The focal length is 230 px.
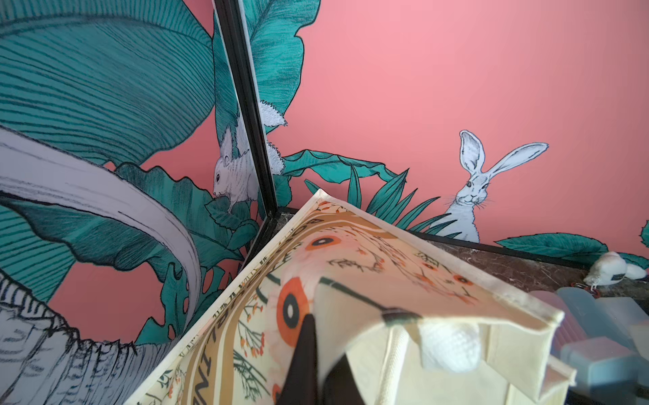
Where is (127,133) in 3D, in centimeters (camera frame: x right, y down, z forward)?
(-22.8, -7.0, 27.1)

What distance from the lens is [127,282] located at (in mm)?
298

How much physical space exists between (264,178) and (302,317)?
57.1 centimetres

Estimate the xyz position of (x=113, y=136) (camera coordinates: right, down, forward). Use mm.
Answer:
(-231, -63, 255)

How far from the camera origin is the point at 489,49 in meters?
0.372

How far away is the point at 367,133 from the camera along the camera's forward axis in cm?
51.5

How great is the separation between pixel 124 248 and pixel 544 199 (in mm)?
798

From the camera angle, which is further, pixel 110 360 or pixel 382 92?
pixel 382 92

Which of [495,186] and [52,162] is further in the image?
[495,186]

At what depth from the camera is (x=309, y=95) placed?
0.488m

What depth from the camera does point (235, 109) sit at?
1.610 ft

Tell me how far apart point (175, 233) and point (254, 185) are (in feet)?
0.924

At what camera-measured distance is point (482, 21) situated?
1.154ft

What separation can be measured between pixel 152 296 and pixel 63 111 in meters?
0.254

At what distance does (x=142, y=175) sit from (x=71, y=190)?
0.253 ft

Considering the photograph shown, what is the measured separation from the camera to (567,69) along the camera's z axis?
1.204 ft

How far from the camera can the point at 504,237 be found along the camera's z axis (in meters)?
0.613

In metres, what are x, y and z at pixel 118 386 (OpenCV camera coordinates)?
(-0.273, 0.244, 0.310)

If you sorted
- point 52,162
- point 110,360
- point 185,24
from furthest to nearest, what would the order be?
point 185,24
point 110,360
point 52,162

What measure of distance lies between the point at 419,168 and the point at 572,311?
421 millimetres

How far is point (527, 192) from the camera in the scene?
1.701 ft

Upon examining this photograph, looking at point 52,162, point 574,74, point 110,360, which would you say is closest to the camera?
point 52,162

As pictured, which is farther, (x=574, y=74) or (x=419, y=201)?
(x=419, y=201)
